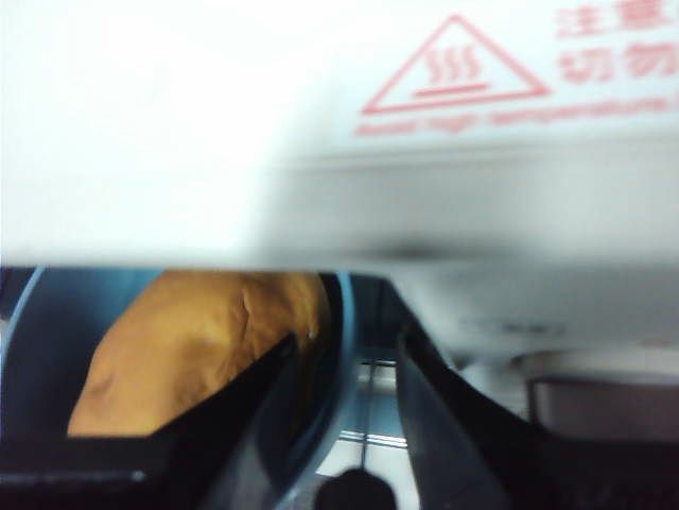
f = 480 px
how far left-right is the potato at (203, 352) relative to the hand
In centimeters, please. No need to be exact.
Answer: That's 4 cm to the left.
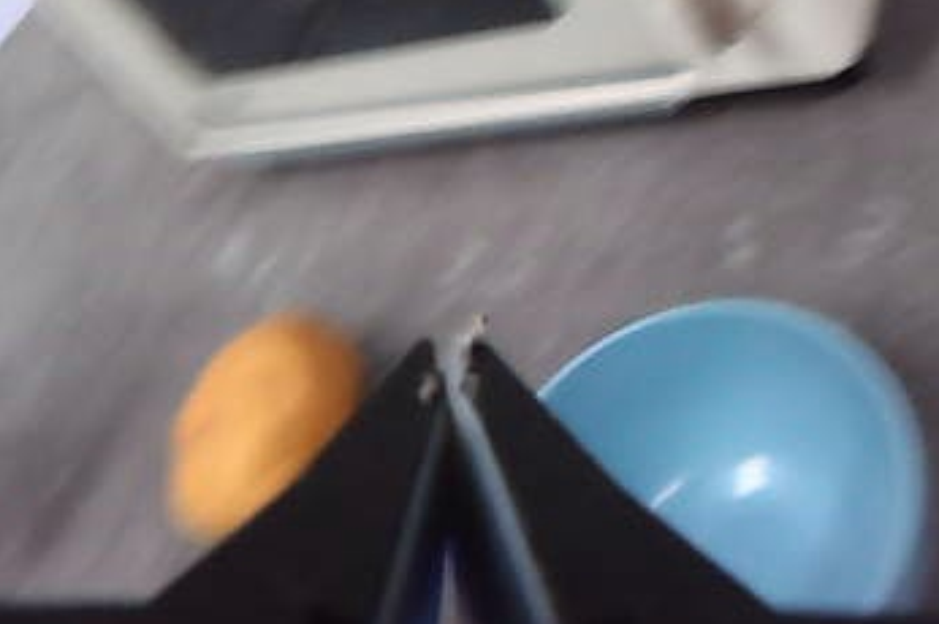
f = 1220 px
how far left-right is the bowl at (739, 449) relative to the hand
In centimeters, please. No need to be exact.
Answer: That's 9 cm to the right.
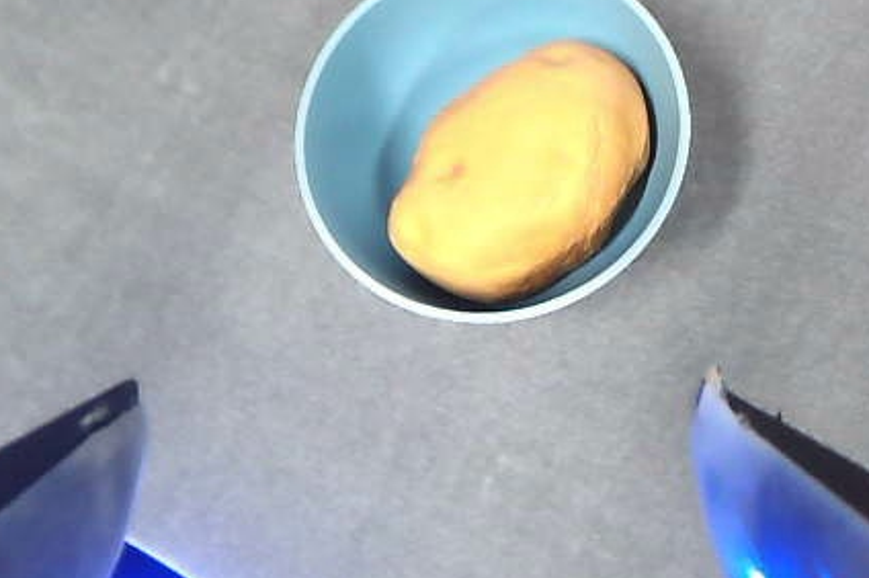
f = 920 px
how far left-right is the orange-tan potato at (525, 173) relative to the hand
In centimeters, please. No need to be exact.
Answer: That's 3 cm to the right.
